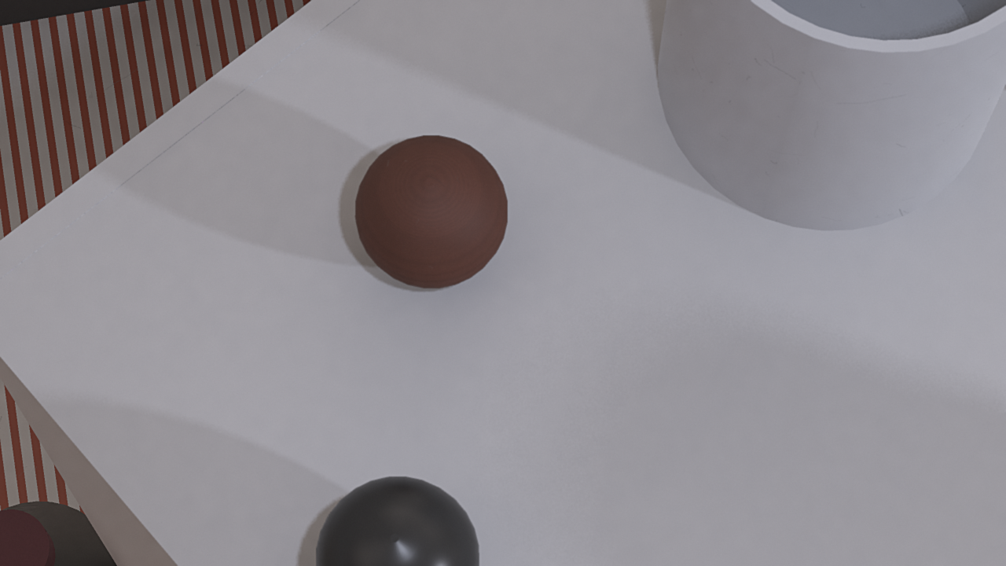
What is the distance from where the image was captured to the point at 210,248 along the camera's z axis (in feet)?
2.154

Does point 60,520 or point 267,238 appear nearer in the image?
point 267,238

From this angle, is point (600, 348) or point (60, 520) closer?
point (600, 348)

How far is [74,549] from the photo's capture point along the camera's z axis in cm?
92.4

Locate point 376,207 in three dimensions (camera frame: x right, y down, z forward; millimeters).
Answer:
(-32, -19, 624)

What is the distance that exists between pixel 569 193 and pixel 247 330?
0.094 m

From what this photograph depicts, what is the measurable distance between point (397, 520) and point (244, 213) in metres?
0.112

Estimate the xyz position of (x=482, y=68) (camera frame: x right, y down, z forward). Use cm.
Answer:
(-0.5, -5.9, 67.5)

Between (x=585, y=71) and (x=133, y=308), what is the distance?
0.139m

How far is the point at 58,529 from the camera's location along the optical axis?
0.926 m

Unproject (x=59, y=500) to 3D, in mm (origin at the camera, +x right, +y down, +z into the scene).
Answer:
(-196, 96, 1084)

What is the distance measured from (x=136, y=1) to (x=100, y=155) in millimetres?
80

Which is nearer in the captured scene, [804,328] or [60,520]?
[804,328]

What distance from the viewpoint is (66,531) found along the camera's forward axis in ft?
3.048

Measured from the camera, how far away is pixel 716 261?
0.656 metres

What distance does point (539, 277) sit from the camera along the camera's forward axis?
65.4 cm

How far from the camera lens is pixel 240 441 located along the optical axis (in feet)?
2.094

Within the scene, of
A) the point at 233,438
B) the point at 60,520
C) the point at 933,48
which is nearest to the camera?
the point at 933,48

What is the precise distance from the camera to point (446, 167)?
0.623m

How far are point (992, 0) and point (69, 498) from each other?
22.25 inches

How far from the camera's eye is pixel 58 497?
1085mm

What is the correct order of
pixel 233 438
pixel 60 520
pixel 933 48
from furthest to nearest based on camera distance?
pixel 60 520 → pixel 233 438 → pixel 933 48

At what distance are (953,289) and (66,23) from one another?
24.38 inches
